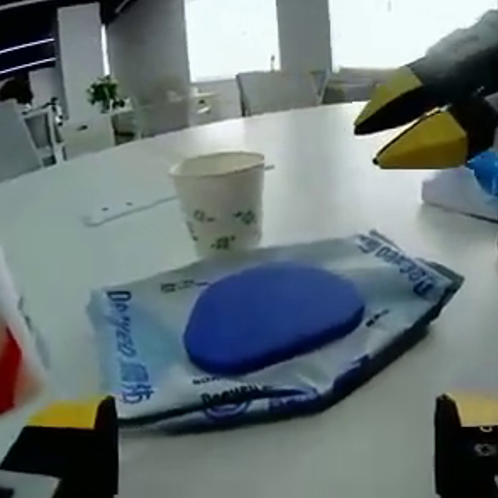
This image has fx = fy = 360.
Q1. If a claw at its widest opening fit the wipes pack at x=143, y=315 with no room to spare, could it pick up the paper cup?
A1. yes

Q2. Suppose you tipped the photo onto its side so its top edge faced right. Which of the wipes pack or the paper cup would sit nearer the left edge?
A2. the wipes pack

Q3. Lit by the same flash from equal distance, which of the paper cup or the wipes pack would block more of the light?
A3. the wipes pack

